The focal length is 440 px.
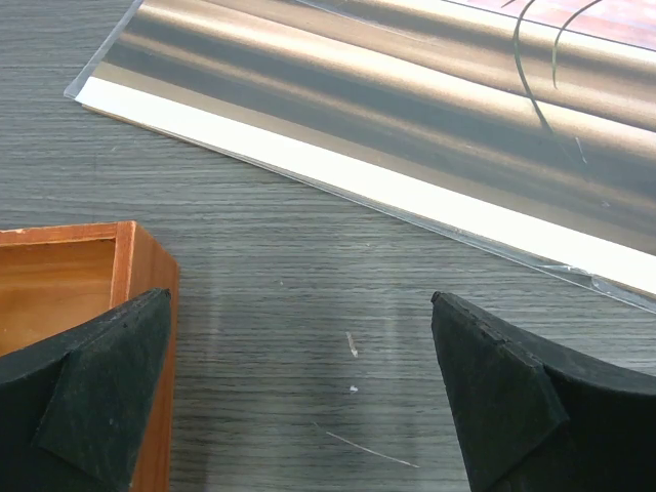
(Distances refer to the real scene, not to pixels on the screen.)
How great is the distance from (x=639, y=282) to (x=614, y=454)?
152 millimetres

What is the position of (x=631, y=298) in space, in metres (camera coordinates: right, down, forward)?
(0.125, 0.022, 0.186)

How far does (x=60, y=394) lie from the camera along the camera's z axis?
0.08m

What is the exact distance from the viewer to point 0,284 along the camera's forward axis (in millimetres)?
189

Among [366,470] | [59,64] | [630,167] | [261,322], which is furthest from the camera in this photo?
[59,64]

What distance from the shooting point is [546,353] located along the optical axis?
9.5 centimetres

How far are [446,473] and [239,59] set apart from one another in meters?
0.22

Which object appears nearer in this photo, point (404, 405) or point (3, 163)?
point (404, 405)

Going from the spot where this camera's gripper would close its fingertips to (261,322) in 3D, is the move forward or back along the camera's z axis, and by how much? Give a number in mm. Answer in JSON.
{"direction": "forward", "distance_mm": 38}

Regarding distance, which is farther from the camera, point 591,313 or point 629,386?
point 591,313

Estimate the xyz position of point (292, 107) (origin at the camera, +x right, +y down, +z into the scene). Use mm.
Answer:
(-18, -70, 223)

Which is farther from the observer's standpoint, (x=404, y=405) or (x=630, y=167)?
(x=630, y=167)

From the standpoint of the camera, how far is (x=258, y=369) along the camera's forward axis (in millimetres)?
179

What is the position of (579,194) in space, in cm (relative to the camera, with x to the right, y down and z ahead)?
(11.3, -2.3, 20.3)

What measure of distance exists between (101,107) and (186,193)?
7.1 cm

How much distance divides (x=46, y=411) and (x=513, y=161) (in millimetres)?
203

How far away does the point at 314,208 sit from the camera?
20.6cm

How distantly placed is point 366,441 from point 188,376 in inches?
2.97

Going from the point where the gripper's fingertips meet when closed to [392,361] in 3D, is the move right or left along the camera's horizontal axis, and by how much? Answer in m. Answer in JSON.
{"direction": "right", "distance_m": 0.035}

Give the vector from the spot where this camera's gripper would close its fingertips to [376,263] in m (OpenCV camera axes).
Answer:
(0.030, -0.011, 0.047)

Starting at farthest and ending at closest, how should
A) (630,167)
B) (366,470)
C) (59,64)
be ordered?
1. (59,64)
2. (630,167)
3. (366,470)

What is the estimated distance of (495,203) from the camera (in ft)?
0.66

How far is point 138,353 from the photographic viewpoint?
0.12 metres

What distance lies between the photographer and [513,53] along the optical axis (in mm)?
233

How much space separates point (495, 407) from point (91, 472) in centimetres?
9.1

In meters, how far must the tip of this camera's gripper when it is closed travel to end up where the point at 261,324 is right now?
0.04

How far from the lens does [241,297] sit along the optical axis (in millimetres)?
191
